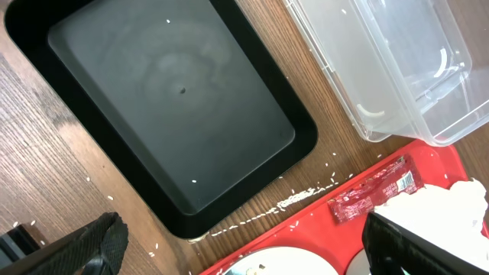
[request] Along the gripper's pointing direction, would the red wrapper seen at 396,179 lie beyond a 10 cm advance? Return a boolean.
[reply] true
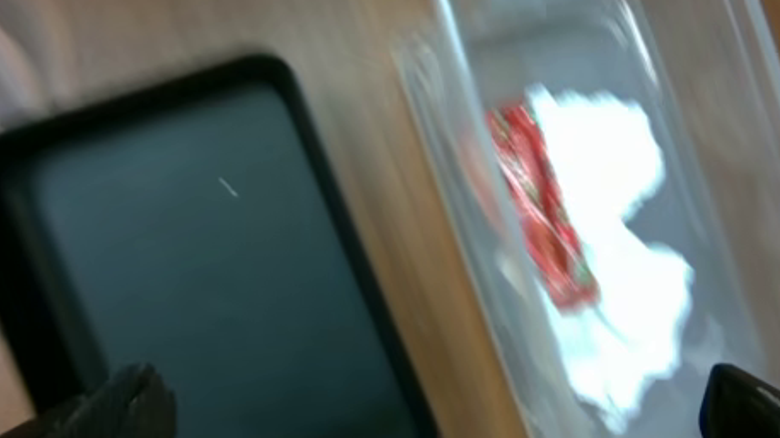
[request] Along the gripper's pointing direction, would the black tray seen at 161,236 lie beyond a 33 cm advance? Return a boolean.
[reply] false
